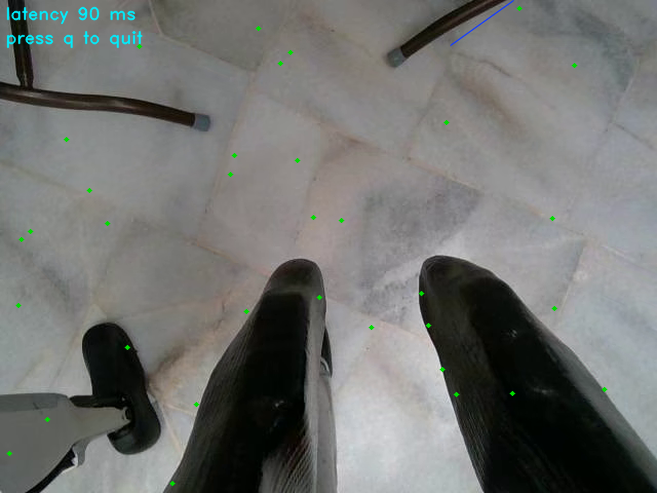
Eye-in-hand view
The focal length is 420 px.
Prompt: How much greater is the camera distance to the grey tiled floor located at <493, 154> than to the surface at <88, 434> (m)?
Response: 0.208

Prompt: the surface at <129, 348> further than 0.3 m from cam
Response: yes

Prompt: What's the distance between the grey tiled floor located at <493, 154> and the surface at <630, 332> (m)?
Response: 0.357

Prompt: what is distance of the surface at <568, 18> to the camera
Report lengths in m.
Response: 0.691

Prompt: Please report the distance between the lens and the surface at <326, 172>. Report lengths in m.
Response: 0.658

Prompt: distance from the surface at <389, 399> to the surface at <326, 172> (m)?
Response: 0.367

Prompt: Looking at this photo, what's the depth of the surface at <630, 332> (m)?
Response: 0.647

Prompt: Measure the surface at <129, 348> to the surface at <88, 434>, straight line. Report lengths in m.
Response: 0.173

